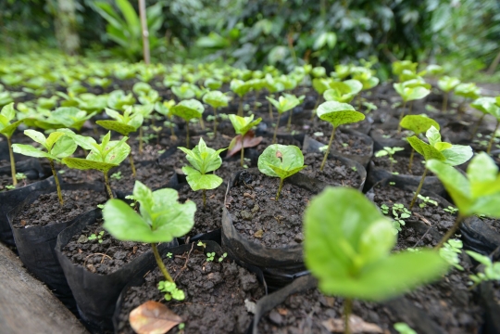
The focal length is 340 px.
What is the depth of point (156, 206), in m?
0.231
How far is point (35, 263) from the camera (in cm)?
31.9
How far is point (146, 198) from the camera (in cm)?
22.4
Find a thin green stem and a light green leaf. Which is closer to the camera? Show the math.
Thin green stem: pixel (12, 162), depth: about 37.2 cm
Light green leaf: pixel (339, 113), depth: about 30.8 cm
Compare the depths: 30.8 < 37.2
Closer to the camera: light green leaf
